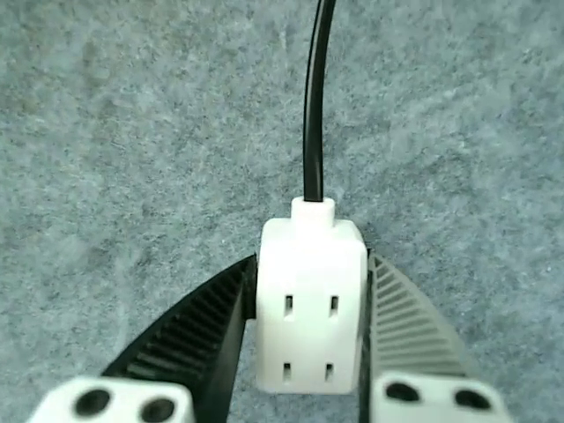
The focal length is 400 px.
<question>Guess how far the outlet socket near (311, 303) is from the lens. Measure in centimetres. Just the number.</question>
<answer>11.0</answer>
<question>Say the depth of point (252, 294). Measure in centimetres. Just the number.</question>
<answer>12.1</answer>
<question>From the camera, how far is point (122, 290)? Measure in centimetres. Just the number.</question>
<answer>15.6</answer>
